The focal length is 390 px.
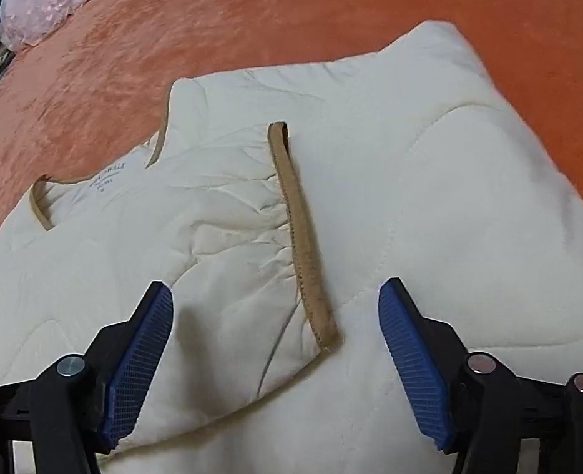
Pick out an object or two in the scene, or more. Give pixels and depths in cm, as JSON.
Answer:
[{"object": "jacket", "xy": [429, 210], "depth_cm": 12.6}]

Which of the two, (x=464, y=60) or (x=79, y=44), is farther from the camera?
(x=79, y=44)

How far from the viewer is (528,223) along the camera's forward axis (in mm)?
107

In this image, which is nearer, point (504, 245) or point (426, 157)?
point (504, 245)

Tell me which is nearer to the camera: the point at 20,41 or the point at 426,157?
the point at 426,157

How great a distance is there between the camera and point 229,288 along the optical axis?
0.135 m

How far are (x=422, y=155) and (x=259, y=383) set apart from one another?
0.099 meters

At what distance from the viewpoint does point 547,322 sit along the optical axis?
0.095 m

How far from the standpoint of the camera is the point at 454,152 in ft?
0.416

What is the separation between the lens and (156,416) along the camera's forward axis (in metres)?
0.124

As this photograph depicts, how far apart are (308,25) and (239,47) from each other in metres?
0.066

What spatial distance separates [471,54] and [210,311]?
0.509 ft

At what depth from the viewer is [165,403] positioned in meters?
0.125

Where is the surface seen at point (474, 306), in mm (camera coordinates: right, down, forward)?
(55, 22, 107)

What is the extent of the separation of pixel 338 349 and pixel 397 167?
0.226 ft

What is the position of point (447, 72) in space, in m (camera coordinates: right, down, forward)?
(0.066, -0.066, 0.141)

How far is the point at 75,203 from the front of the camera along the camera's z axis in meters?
0.283

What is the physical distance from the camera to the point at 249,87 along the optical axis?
22.1 centimetres
